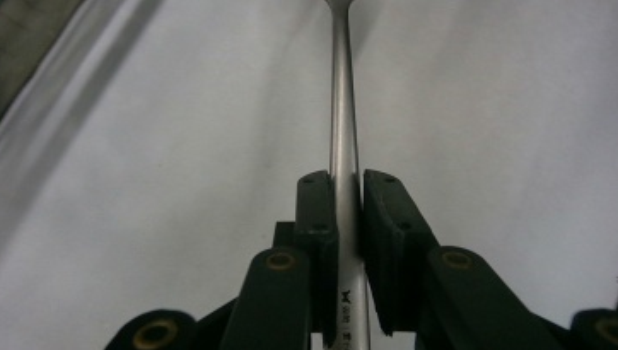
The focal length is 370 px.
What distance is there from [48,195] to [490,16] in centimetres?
19.5

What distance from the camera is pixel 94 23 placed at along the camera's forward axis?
0.146 meters

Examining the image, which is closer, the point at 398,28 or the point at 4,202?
the point at 4,202

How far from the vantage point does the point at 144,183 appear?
140 mm

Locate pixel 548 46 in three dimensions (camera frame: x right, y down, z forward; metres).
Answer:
(0.108, -0.058, 0.164)

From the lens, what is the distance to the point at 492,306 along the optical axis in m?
0.052

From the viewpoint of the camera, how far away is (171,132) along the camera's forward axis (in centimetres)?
14.3

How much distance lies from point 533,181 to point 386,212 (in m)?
0.111

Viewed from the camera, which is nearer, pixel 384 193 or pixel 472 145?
pixel 384 193

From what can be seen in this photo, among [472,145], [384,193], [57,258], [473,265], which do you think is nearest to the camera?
[473,265]

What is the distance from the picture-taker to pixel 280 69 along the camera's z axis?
151mm

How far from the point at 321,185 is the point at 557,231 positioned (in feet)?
0.394

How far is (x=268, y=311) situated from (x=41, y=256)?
0.119 metres

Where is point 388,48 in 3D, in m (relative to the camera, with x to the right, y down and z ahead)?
(0.034, -0.054, 0.156)

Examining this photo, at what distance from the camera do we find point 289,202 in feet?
0.472

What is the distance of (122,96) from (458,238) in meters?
0.144

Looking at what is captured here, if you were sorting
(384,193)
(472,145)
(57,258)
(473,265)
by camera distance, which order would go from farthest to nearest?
(472,145)
(57,258)
(384,193)
(473,265)

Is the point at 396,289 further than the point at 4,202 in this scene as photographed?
No

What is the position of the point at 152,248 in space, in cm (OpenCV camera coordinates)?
(-5.8, 2.7, 13.7)

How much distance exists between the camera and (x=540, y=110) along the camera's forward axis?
0.160 m

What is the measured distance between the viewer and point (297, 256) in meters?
0.068

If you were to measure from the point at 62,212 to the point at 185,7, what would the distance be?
0.092 m

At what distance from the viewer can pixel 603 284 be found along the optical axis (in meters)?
0.153
